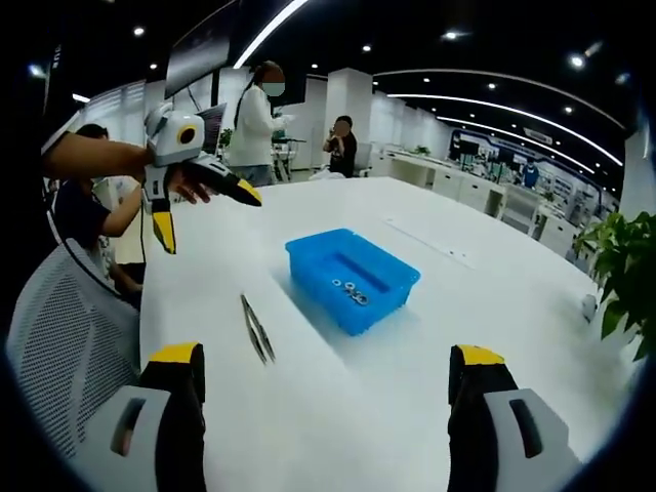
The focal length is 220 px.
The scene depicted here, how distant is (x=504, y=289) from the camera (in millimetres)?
330

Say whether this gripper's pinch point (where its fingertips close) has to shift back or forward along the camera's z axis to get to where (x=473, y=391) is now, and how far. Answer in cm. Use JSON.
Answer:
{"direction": "back", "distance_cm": 6.7}

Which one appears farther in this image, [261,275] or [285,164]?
[285,164]

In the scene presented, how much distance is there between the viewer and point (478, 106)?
3.403m

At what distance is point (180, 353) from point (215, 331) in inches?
6.39

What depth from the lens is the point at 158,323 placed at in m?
0.211

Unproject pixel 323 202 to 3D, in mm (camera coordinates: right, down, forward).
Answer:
(-21, -154, 679)

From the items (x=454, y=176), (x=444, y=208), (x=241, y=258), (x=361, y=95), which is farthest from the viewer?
(x=361, y=95)

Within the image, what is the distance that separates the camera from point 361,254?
0.358 m

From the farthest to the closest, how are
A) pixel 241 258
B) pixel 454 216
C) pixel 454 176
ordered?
pixel 454 176 → pixel 454 216 → pixel 241 258

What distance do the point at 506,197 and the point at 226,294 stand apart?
2.668m

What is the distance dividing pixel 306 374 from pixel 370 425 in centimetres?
8.3

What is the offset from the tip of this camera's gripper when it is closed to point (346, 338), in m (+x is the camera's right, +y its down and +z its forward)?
(0.016, 0.042, 0.114)

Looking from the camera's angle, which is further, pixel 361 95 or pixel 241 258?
pixel 361 95

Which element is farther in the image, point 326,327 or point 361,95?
point 361,95

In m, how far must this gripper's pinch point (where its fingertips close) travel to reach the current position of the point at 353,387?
0.096

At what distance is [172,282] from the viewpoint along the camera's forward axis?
11.26 inches

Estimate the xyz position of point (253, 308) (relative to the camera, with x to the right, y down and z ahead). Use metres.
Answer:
(-0.101, 0.076, 0.269)

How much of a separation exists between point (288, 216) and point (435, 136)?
20.722ft

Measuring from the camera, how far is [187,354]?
0.270 feet

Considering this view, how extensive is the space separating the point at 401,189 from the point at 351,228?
597 millimetres

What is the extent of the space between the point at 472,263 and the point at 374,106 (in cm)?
522.7

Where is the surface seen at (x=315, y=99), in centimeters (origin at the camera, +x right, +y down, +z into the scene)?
(-31.4, -321.4, 380.3)

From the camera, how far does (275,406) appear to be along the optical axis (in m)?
0.158

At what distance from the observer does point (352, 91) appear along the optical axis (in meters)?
3.409

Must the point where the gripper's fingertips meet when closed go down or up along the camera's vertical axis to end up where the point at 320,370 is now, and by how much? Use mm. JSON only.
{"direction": "down", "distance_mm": 62}

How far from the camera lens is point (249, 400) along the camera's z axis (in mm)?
158
